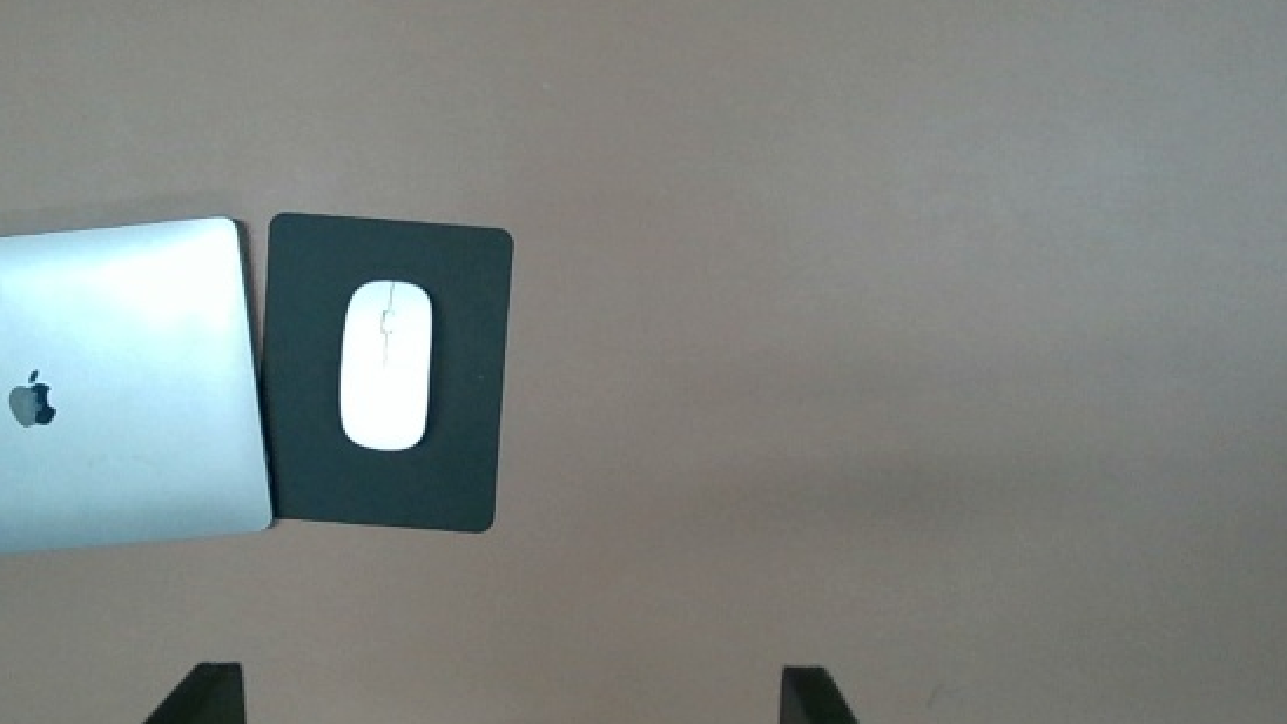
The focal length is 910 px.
Seen from the camera, in which direction would pushing the laptop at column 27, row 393 sideways never bring it nearer to the white mouse: left or right?

left

If the laptop is the target, which direction of camera turn would worsen the aim, right or left?

right

After a top-bottom mirror of this image, would the white mouse sit in the right or left half?

left

